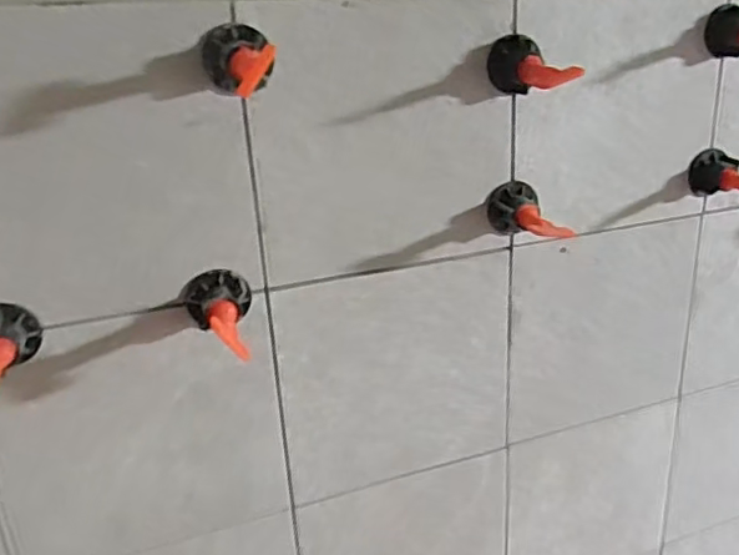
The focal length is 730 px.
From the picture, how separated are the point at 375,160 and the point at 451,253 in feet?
0.254

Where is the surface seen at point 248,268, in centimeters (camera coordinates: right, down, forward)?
(-6.3, -0.5, 40.3)

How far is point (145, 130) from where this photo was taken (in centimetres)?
36.7

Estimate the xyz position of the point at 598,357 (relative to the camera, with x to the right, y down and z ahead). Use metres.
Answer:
(0.165, 0.057, 0.507)

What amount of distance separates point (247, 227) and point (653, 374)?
0.327 meters

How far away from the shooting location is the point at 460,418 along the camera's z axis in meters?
0.487

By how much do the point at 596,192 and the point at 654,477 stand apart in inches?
10.31

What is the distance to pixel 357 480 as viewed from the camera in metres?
0.482

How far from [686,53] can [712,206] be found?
11.5cm

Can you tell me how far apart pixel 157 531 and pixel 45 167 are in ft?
0.722

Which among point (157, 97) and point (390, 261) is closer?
point (157, 97)

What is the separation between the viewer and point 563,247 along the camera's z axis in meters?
0.462

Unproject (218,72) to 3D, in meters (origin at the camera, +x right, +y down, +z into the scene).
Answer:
(-0.070, -0.098, 0.362)

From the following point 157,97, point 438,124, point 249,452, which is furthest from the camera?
point 249,452

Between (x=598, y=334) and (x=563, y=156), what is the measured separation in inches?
5.40

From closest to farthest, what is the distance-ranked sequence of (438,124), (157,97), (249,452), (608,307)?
(157,97) → (438,124) → (249,452) → (608,307)

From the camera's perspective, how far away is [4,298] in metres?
0.376

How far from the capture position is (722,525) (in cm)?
62.5

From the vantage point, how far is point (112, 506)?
1.438 feet

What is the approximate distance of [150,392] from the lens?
41.5 cm

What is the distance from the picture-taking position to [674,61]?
1.426 ft

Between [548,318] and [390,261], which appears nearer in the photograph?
[390,261]

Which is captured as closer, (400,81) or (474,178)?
(400,81)
